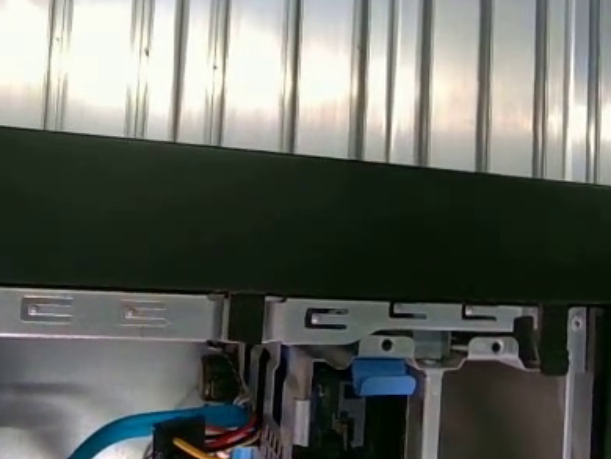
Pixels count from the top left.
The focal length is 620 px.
How far does the spot at pixel 146,201 lie from the point of view of this shot? Answer: Seen from the camera, the spot at pixel 146,201 lies at a depth of 146 millimetres.
distance camera the spot at pixel 555,2 Answer: Seen from the camera, the spot at pixel 555,2 lies at a depth of 383 millimetres.
Give me the depth of the spot at pixel 434,387. Answer: The distance between the lens and the spot at pixel 434,387 is 186 millimetres.
What's the camera depth reading for the spot at pixel 489,227? Answer: The distance between the lens and the spot at pixel 489,227 is 171 millimetres.
What's the distance to the spot at pixel 155,359 from the camera position? Answer: The depth at the spot at pixel 155,359 is 313 millimetres.
Is the gap between the camera and the spot at pixel 511,152 smaller than 900 millimetres? Answer: yes
Please tell me the depth of the spot at pixel 300,223 as seen from the camera. Answer: The camera's distance to the spot at pixel 300,223 comes out to 156 millimetres.
From the spot at pixel 489,227, how far is the spot at pixel 155,359? Answer: The direct distance between the spot at pixel 489,227 and the spot at pixel 155,359 works out to 201 millimetres.
